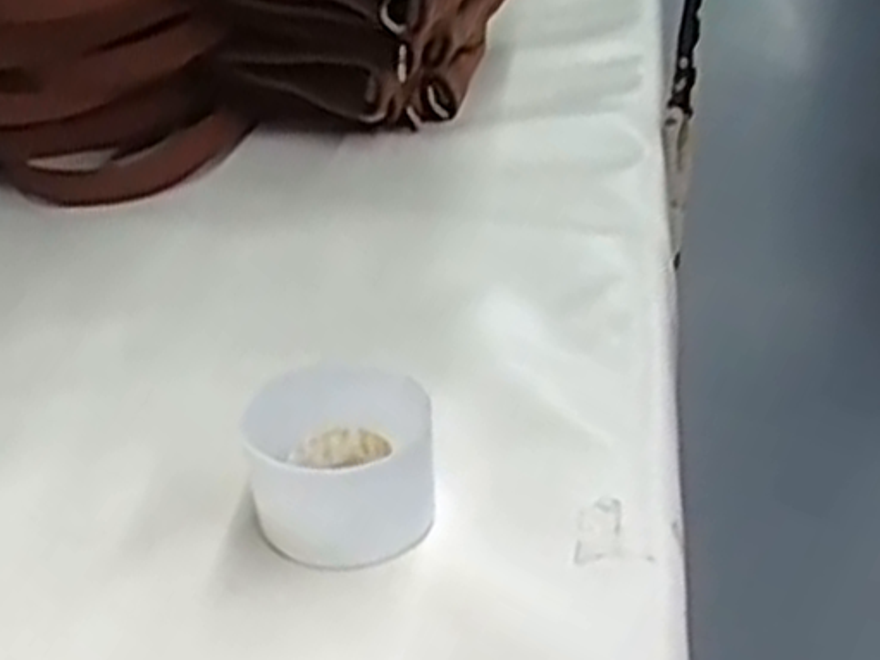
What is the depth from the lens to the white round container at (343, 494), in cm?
42.6
